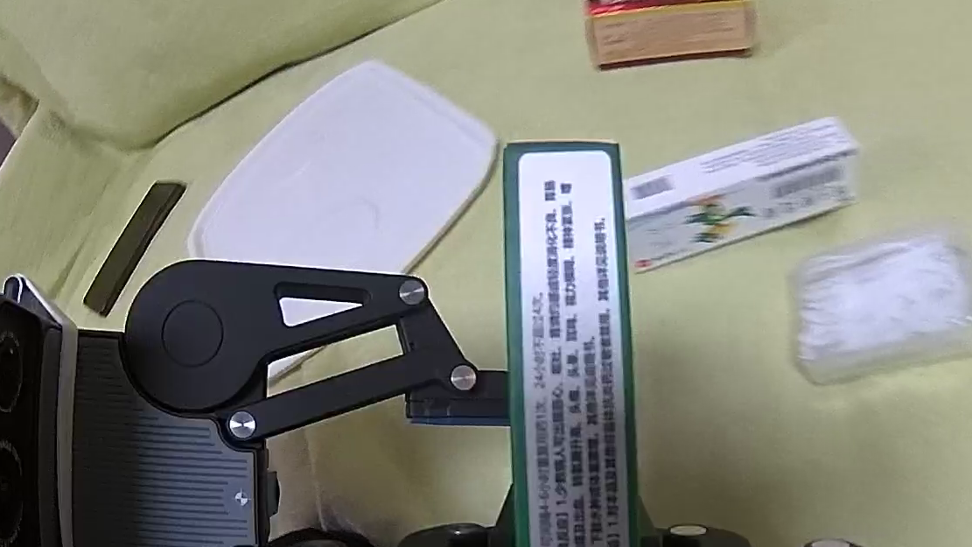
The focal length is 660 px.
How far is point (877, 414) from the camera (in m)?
0.26
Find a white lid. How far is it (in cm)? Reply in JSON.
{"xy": [343, 193], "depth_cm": 44.5}
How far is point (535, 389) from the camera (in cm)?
9.3
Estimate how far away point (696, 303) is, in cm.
31.8
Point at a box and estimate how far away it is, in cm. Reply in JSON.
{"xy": [575, 351], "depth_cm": 9.4}
